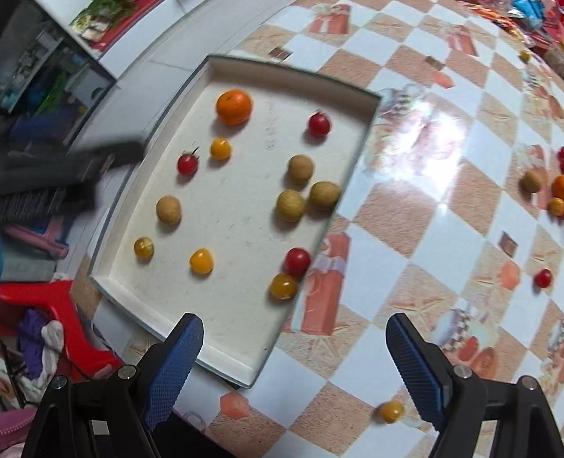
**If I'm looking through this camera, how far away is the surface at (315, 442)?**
19.5 centimetres

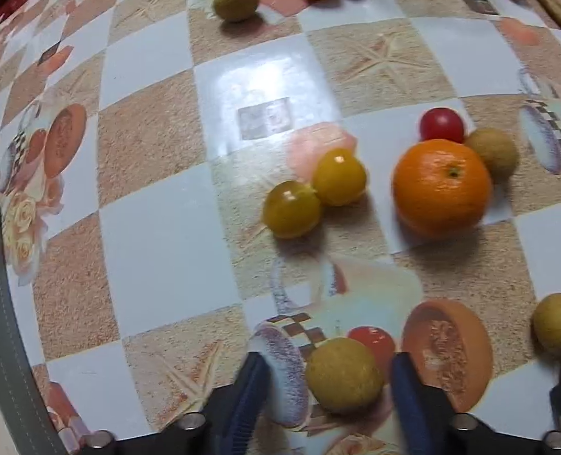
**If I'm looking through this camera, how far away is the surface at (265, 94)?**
15.1 centimetres

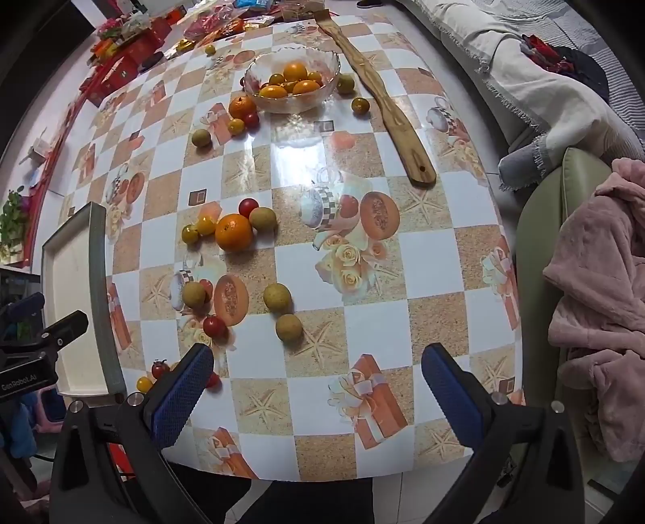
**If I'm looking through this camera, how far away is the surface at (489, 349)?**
20.7 centimetres

